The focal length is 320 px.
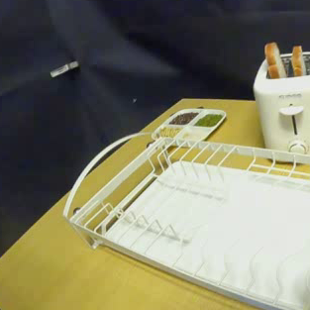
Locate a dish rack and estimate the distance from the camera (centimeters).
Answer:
(225, 228), 43.8 centimeters

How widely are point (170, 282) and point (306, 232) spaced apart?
0.650ft

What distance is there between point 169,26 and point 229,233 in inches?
26.99

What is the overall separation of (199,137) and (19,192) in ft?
2.031

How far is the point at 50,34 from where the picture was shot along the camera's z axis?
0.936m

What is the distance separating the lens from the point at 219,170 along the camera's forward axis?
0.558 m

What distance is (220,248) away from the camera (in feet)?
1.342

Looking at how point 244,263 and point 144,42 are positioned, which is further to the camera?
point 144,42

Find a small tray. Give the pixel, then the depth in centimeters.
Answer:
(190, 122), 76.3 centimeters

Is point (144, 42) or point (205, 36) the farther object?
point (144, 42)

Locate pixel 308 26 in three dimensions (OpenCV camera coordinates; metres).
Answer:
(0.321, -0.352, 0.630)

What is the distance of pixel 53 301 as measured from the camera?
1.471ft

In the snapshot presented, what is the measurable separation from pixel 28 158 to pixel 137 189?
528 millimetres

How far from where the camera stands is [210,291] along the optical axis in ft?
1.191

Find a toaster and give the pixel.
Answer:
[293, 105]

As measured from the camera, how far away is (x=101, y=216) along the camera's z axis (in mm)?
570

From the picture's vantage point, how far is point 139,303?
38.8 centimetres

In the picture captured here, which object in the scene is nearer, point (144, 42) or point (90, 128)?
point (144, 42)

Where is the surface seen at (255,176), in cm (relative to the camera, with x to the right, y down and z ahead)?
(16.2, 4.0, 51.0)

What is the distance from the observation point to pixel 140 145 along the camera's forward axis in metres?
0.762
